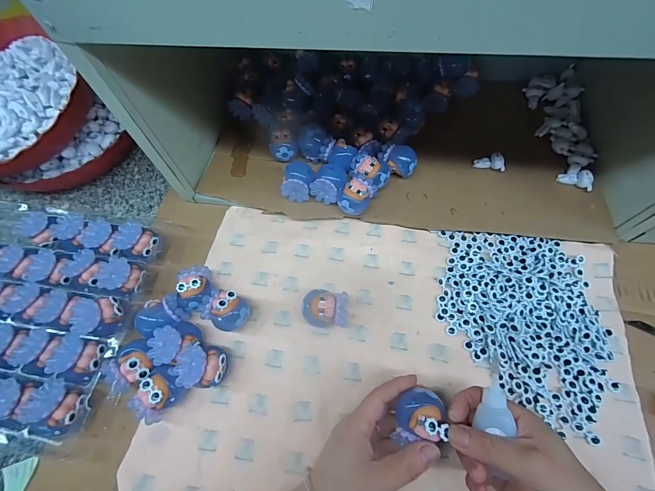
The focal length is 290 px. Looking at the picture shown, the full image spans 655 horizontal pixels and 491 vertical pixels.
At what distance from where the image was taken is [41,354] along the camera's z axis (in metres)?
0.30

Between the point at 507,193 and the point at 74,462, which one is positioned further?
the point at 507,193

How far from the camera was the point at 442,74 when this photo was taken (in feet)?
1.46

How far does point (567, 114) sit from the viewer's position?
1.386 feet

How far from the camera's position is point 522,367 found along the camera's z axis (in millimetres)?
300

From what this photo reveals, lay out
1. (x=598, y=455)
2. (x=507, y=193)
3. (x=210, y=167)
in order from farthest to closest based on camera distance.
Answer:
(x=210, y=167)
(x=507, y=193)
(x=598, y=455)

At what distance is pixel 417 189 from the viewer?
0.40 metres

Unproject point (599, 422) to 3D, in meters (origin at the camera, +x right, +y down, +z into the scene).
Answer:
(0.260, 0.169, 0.277)

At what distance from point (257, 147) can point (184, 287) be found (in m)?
0.24

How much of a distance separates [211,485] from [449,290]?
1.025ft

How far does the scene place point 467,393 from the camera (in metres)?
0.26

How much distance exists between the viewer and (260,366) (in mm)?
318

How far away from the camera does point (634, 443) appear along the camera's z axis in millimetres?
270

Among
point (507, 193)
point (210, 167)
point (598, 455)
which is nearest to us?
point (598, 455)

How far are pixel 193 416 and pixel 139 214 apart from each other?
286 mm

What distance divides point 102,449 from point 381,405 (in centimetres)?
28.0

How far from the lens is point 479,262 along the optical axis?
1.154ft

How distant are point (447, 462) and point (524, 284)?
0.659ft

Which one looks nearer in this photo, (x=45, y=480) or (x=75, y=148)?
(x=45, y=480)

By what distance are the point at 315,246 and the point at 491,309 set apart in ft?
0.70

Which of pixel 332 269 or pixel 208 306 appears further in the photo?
pixel 332 269

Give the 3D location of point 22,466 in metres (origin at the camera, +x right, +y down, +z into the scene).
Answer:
(-0.301, 0.218, 0.287)

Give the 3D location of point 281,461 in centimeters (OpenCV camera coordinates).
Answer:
(-4.5, 20.8, 28.0)
